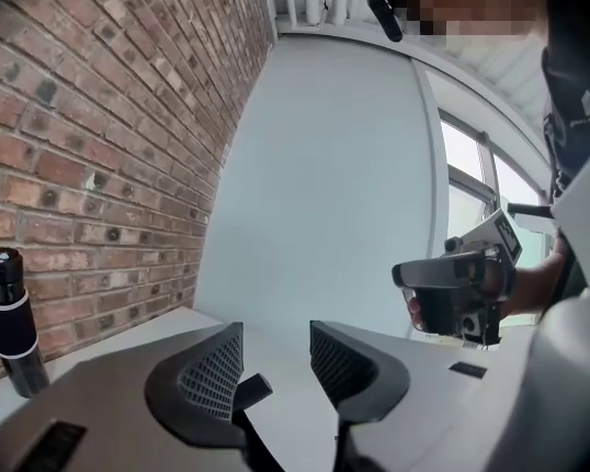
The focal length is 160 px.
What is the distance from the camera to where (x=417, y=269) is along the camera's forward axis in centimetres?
14.2

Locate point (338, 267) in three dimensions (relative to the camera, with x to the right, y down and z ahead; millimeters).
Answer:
(186, 132, 692)

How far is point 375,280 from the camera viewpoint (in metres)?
0.685

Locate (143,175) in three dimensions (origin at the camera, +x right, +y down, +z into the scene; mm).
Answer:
(-399, -169, 325)

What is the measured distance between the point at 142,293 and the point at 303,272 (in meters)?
0.600

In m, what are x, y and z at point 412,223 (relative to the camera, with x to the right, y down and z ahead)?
(0.558, -0.064, 0.705)

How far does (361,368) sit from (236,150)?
0.894 metres

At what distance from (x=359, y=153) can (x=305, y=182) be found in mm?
308

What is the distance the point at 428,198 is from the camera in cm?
71.5

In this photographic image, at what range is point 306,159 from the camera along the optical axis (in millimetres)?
733

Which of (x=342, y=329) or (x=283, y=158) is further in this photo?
(x=283, y=158)

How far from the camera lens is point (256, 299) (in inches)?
26.81

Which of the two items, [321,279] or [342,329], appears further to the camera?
[321,279]

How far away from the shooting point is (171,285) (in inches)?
20.32

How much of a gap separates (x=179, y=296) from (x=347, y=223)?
78.3 cm

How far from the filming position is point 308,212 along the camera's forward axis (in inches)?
28.03

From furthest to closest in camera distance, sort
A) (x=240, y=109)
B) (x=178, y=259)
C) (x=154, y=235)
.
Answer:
(x=240, y=109), (x=178, y=259), (x=154, y=235)

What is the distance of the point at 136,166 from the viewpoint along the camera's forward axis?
29.7 cm

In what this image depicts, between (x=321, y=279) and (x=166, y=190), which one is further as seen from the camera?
(x=321, y=279)

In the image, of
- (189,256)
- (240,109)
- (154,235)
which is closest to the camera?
(154,235)

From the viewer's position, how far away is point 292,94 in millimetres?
772

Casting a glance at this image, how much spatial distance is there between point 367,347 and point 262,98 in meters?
1.109

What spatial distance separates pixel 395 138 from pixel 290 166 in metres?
0.583
